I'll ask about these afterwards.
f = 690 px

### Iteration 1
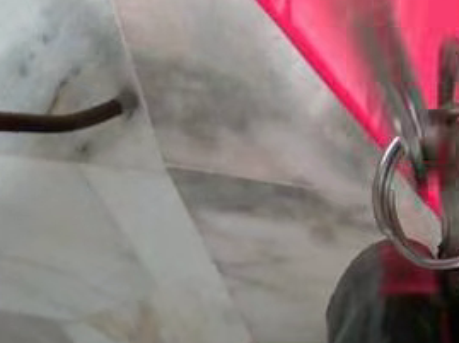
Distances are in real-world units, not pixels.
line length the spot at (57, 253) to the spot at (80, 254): 39 mm

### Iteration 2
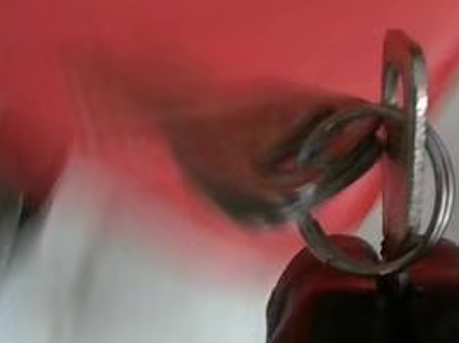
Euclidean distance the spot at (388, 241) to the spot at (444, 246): 7 mm
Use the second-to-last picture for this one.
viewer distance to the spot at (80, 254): 1072 mm
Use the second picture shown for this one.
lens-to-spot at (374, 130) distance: 85 mm
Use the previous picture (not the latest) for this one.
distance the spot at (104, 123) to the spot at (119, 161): 57 mm
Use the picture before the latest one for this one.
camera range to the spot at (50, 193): 1018 mm
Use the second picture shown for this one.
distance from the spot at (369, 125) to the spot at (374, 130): 1 mm
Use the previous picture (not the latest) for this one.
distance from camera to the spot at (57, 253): 1084 mm
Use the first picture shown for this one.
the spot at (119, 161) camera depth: 951 mm
